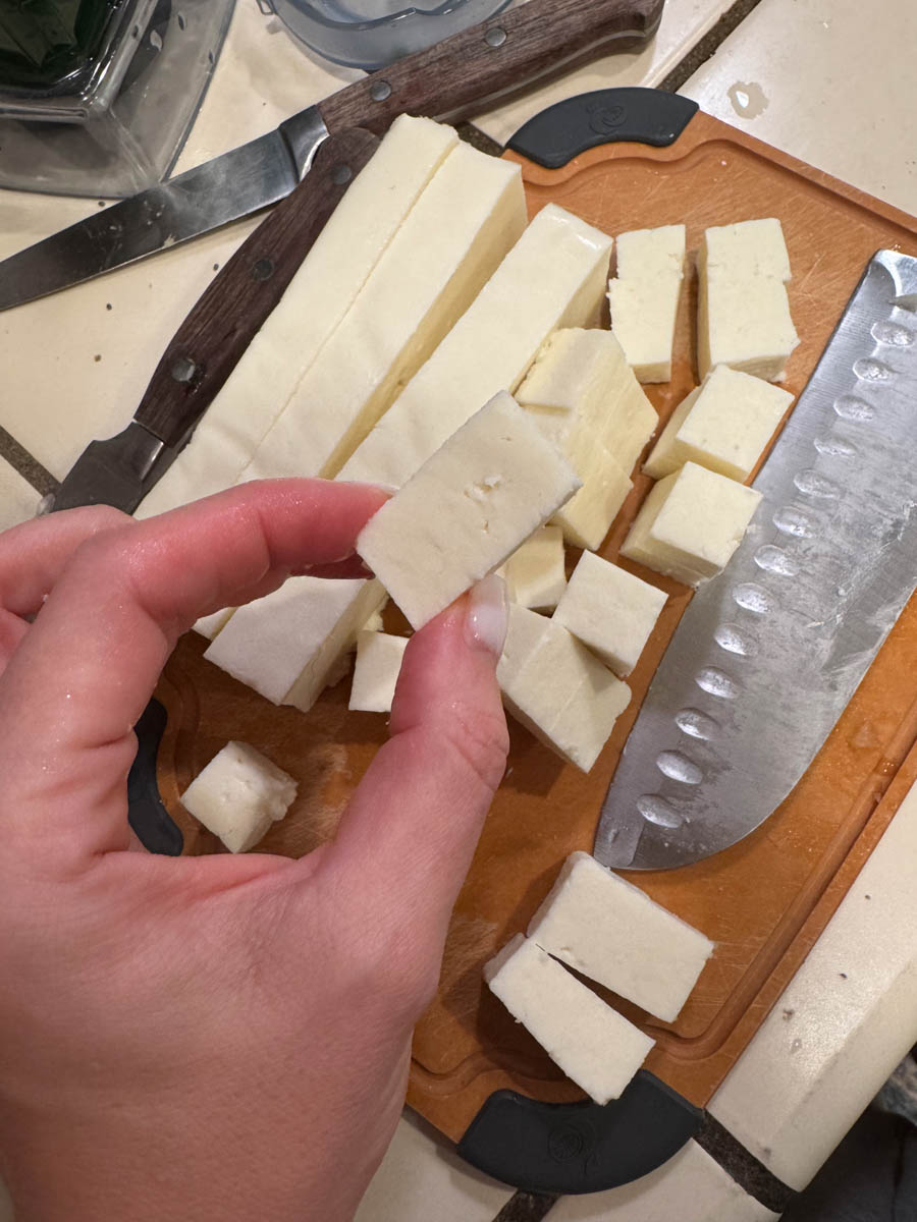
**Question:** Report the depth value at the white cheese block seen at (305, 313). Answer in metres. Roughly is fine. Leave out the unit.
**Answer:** 0.30

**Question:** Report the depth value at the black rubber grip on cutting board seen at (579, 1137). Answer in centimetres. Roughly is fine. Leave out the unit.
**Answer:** 29

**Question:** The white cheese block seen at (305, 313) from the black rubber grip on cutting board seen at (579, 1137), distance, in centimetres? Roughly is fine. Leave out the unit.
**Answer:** 22

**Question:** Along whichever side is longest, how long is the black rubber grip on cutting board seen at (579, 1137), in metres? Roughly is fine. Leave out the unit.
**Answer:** 0.06

